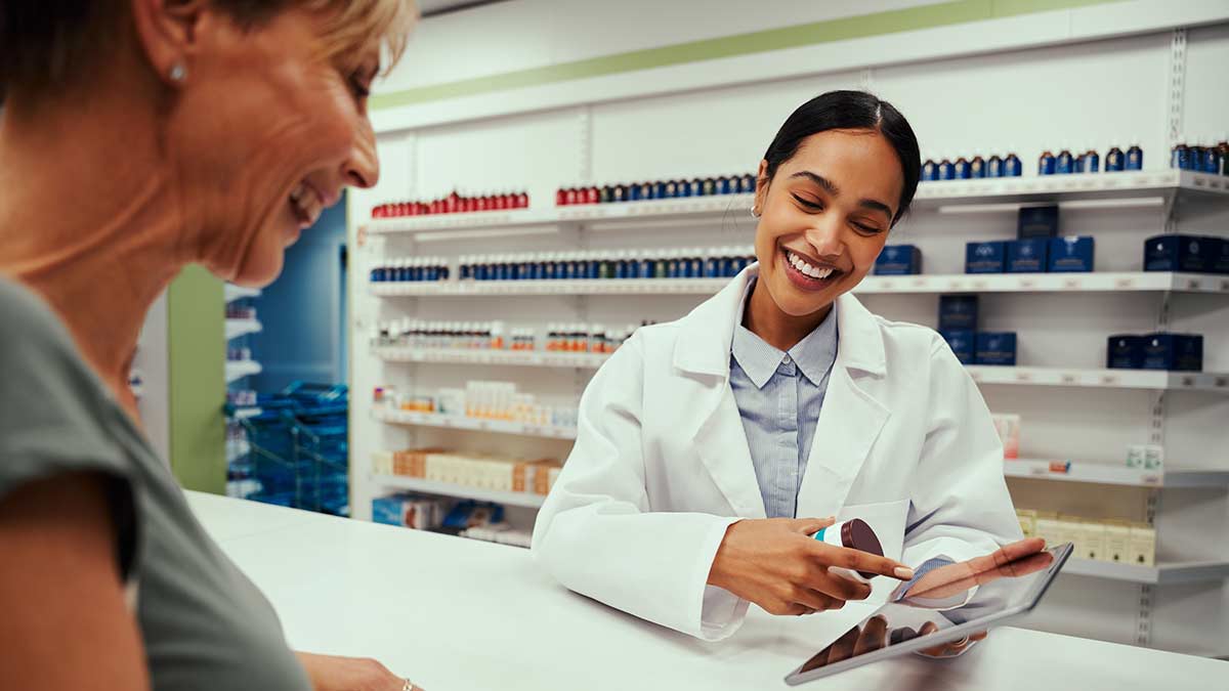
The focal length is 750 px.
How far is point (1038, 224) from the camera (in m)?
3.248
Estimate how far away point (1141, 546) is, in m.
3.035
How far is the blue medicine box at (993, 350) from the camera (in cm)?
327.9
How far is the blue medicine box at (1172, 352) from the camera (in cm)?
299.0
